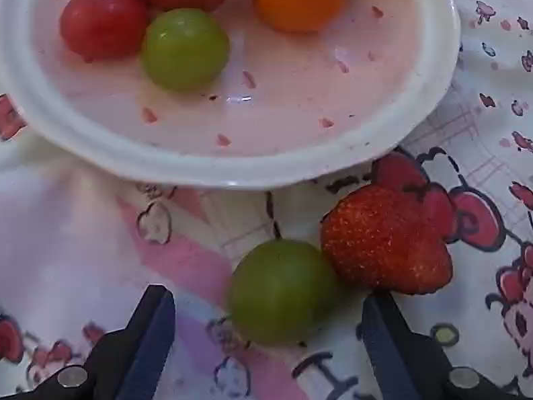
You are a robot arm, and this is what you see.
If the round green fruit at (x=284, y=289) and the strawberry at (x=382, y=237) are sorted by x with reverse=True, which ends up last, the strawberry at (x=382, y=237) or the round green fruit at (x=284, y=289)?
the round green fruit
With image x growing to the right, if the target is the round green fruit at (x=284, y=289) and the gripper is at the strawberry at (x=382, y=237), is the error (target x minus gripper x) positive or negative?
negative
